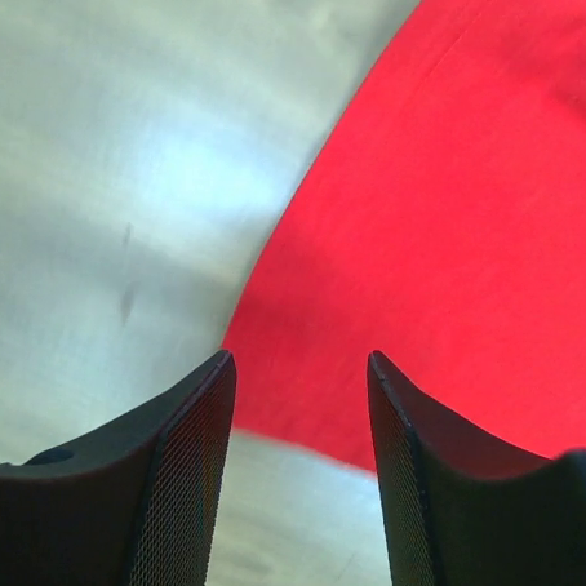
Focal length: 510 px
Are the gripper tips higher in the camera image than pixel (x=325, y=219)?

no

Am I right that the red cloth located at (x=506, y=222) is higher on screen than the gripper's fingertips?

yes

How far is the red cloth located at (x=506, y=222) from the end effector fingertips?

115 mm

